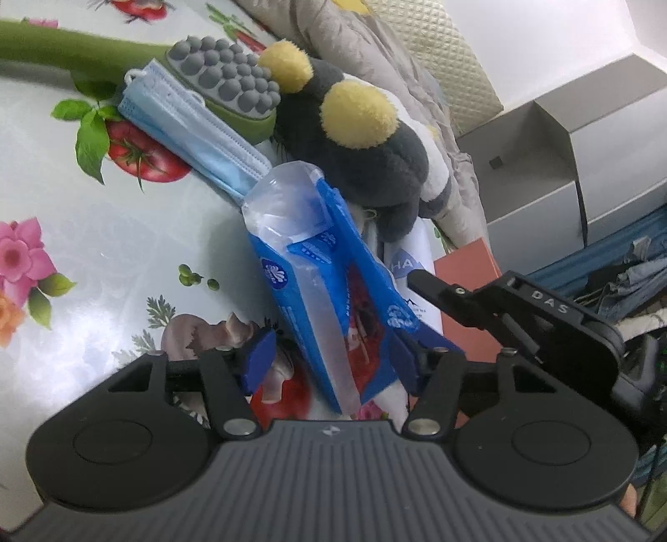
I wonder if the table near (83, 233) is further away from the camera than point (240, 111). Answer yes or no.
No.

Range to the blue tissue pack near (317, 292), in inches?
6.7

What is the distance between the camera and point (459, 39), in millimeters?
1361

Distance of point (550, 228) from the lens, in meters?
1.804

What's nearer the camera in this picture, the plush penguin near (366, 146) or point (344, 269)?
point (344, 269)

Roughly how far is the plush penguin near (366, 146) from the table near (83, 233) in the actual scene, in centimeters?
18.7

